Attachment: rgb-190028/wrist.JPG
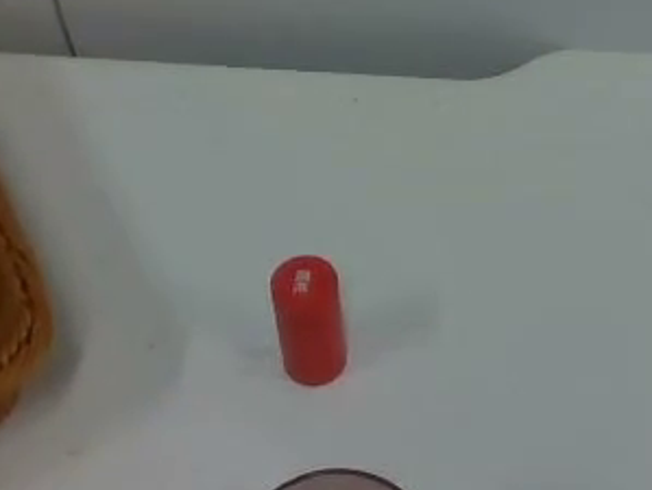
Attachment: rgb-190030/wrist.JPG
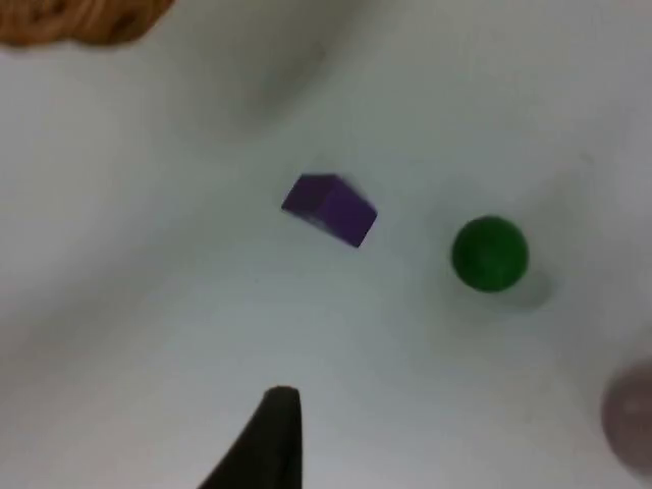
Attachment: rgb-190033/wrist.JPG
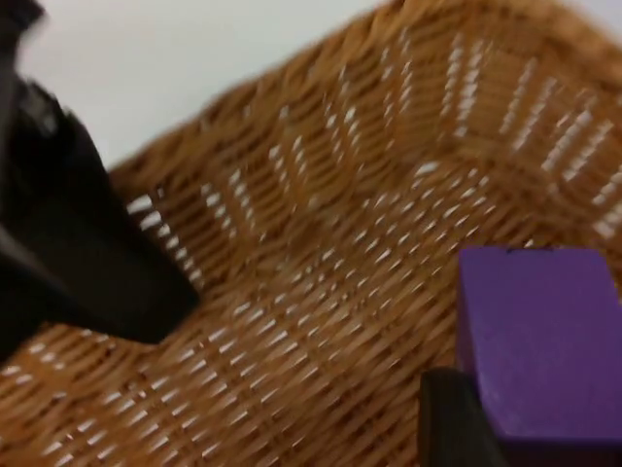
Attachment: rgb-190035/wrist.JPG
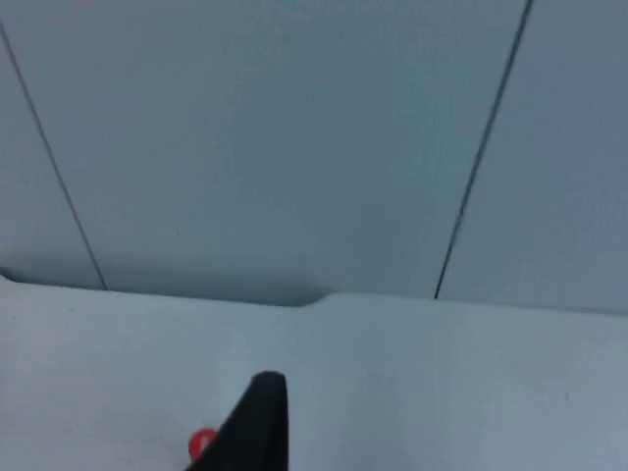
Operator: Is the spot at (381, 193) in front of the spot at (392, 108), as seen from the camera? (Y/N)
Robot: N.
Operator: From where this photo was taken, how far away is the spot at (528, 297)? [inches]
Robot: Somewhere near 26.9 inches.
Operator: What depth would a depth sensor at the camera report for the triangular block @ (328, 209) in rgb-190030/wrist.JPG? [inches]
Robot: About 14.7 inches from the camera.
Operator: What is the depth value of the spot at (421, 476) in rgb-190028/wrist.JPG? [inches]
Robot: 22.7 inches from the camera.
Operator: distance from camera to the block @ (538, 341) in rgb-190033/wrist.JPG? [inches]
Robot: I'd say 4.4 inches.
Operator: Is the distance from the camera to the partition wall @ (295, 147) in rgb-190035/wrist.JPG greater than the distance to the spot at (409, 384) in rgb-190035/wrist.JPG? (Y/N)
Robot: N.
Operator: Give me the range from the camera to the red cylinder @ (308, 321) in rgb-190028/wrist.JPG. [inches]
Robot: Close to 22.5 inches.
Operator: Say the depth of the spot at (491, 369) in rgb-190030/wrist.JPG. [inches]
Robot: The camera is 14.5 inches from the spot at (491, 369) in rgb-190030/wrist.JPG.
